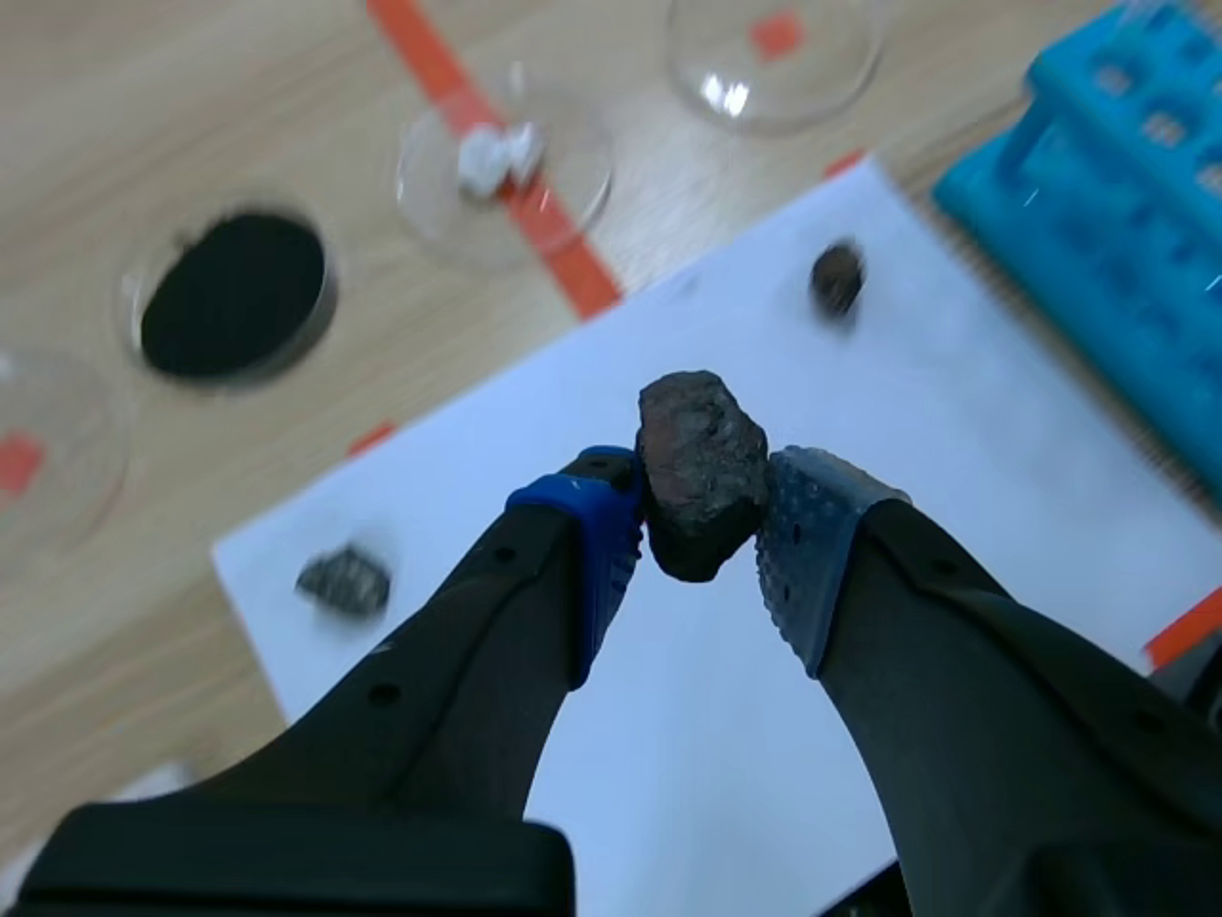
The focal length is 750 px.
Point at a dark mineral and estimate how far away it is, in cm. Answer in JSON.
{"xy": [701, 449], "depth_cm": 13.0}
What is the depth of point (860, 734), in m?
0.12
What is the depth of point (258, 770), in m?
0.07
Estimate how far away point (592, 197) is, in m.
0.29
